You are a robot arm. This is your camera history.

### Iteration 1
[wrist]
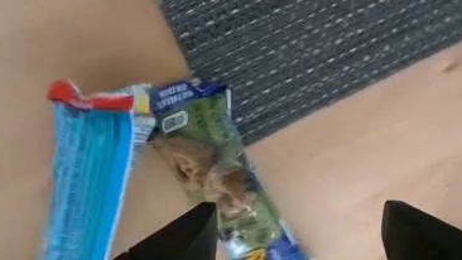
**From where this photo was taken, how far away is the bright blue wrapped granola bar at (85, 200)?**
15.0 centimetres

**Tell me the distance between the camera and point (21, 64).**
14.8 centimetres


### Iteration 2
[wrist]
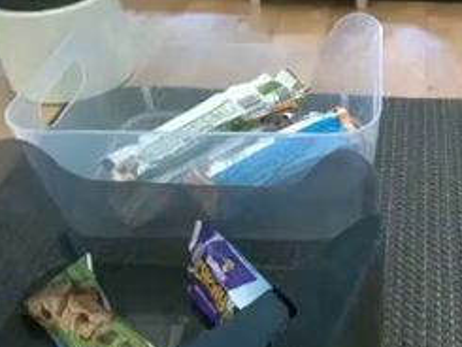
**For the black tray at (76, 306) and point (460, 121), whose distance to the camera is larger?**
point (460, 121)

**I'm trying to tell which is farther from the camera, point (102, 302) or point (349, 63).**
point (349, 63)

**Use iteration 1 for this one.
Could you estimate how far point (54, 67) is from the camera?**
15.1 centimetres

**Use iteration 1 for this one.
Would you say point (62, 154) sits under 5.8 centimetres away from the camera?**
no

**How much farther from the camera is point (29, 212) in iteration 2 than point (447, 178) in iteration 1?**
15.9 centimetres

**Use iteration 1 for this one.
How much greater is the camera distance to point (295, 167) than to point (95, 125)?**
5.2 centimetres

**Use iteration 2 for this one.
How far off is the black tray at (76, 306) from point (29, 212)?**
9.0 centimetres

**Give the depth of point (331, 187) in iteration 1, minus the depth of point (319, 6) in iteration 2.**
-39.5 centimetres

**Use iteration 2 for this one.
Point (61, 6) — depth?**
49.0 centimetres

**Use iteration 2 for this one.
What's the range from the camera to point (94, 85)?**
49.2 centimetres

